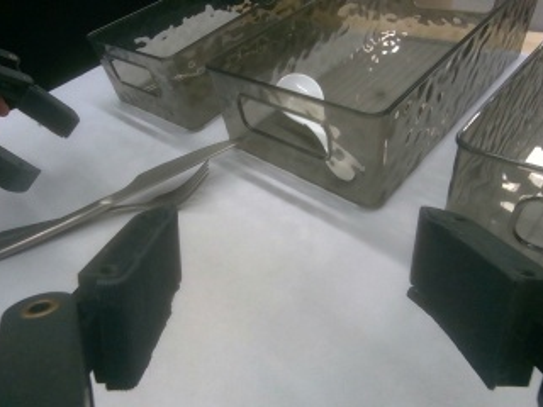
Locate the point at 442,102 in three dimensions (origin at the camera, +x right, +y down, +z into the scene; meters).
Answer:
(0.116, -0.069, 0.253)

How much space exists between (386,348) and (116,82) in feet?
1.236

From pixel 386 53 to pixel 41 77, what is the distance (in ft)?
1.624

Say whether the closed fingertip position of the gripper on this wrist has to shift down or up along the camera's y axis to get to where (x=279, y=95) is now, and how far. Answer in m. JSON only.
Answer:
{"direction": "up", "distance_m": 0.076}

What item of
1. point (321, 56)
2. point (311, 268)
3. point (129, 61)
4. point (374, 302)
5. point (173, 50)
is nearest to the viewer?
point (374, 302)

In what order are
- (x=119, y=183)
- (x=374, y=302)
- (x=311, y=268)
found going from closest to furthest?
(x=374, y=302) → (x=311, y=268) → (x=119, y=183)

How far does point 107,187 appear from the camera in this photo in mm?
319

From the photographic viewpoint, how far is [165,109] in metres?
0.362

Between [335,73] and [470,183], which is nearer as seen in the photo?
[470,183]

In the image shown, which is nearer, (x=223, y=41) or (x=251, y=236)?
(x=251, y=236)

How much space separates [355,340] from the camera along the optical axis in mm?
192

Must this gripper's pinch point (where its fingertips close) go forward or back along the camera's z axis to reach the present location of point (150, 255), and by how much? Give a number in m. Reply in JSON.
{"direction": "back", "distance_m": 0.037}

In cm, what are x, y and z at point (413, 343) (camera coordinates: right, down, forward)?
(7.1, 7.0, 18.6)

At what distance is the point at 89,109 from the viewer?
0.429 meters

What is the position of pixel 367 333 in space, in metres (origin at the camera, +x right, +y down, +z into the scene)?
(0.050, 0.068, 0.193)

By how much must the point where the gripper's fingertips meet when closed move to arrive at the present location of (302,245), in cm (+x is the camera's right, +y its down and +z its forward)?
(1.4, 2.0, 12.7)

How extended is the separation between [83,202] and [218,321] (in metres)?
0.175

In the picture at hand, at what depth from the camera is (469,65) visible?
0.264 metres

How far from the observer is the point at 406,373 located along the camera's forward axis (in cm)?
17.7

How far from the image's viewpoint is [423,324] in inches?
7.54

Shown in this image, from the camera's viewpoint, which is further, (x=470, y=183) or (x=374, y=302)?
(x=374, y=302)

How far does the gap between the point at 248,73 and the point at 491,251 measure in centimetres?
27.4

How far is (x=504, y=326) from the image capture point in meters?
0.069

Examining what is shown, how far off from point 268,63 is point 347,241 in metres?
0.181

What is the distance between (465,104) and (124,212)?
28.4 cm

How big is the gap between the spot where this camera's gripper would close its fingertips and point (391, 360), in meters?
0.112

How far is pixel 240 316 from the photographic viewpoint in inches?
8.33
